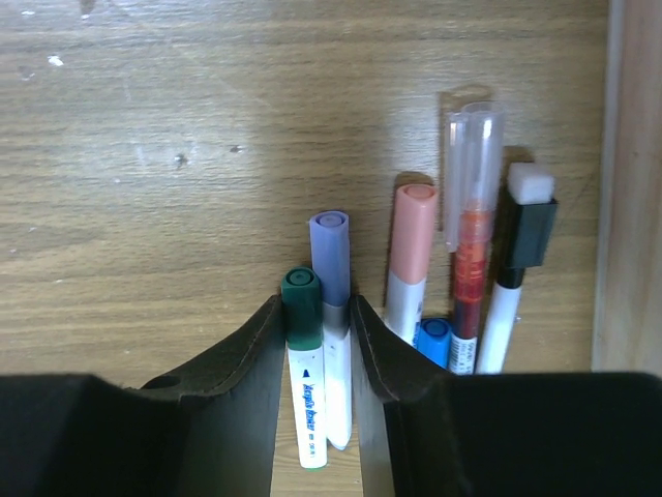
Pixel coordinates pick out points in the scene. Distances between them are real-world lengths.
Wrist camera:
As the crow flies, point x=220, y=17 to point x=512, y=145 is 8.6 cm.
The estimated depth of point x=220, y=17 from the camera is 9.9 cm.
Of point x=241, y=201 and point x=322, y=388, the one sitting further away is point x=322, y=388.
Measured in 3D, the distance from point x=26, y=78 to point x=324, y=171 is 8.4 cm.
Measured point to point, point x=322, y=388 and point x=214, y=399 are 10.5 cm apart.
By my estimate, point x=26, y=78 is 10.7 cm from the camera.
